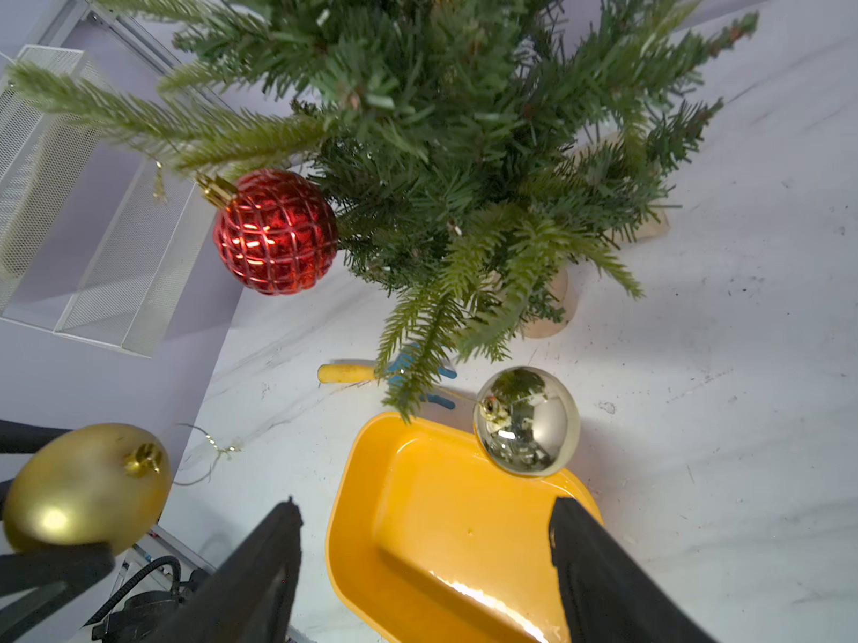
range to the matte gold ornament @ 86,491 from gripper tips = 6.4 inches.
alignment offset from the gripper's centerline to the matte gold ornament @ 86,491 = Left by 5.8 inches / down by 1.9 inches.
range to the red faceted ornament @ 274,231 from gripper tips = 5.0 inches.
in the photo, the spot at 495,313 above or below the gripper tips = Above.
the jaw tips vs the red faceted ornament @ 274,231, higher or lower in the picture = Lower.
